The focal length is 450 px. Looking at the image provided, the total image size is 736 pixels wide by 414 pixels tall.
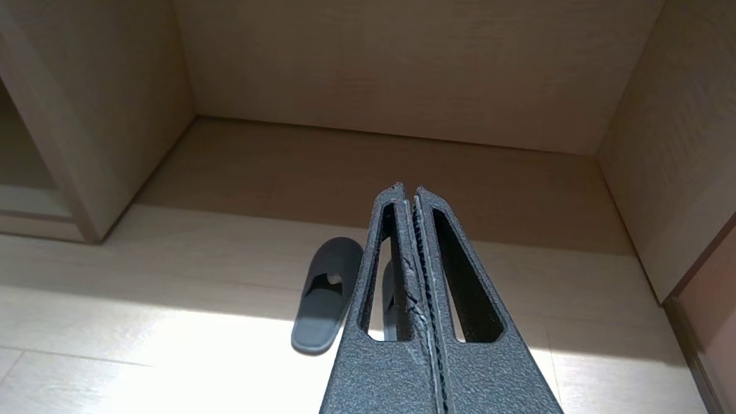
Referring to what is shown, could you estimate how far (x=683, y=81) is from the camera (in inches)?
35.10

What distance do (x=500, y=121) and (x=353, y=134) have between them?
0.41 m

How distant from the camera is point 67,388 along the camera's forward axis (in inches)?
28.95

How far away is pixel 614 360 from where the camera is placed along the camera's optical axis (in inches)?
31.51

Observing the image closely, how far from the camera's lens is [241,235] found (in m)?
1.00

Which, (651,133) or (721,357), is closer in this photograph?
(721,357)

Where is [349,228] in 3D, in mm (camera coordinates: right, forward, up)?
(-41, 1029, -49)

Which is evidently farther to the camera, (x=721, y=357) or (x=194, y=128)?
(x=194, y=128)

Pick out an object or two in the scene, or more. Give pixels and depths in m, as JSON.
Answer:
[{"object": "slippers", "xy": [324, 294], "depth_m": 0.872}]

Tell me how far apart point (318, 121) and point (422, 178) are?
0.36 m

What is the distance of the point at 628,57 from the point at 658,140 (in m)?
0.25

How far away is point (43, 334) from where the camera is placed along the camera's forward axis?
0.81m

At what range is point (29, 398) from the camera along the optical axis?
0.72 metres

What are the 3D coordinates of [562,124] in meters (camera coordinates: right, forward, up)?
(0.523, 1.212, 0.223)

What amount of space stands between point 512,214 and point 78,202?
930 mm

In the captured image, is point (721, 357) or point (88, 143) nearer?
point (721, 357)

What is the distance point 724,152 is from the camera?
0.76 meters

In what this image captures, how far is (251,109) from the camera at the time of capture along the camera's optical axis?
1.31 metres
